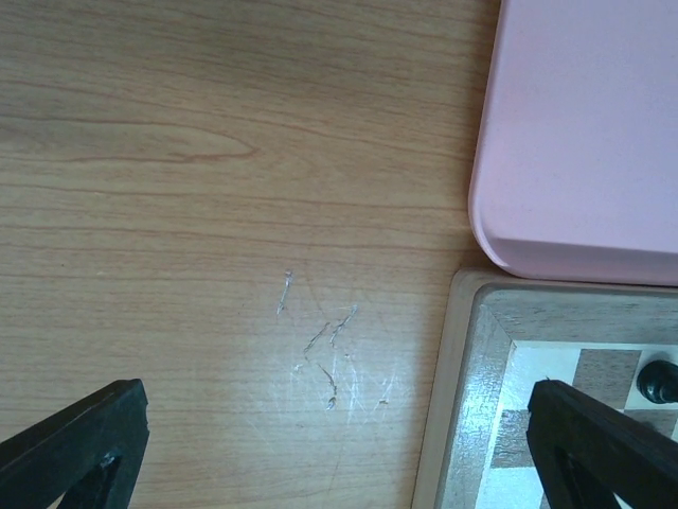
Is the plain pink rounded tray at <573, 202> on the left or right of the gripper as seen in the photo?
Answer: From what I can see, right.
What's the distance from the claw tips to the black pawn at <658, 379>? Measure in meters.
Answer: About 0.166 m straight-line.
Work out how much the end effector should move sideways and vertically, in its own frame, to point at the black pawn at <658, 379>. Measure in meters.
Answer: The alignment correction needed for the black pawn at <658, 379> in the gripper's frame is 0.141 m right and 0.053 m down.
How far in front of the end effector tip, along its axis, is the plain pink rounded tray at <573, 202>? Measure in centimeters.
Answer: The plain pink rounded tray at <573, 202> is 10.4 cm ahead.
